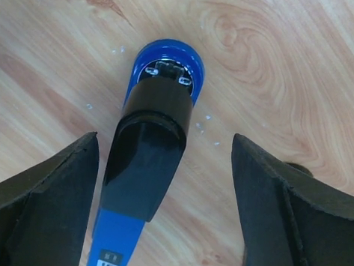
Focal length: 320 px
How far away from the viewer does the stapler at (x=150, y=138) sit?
11.9 cm
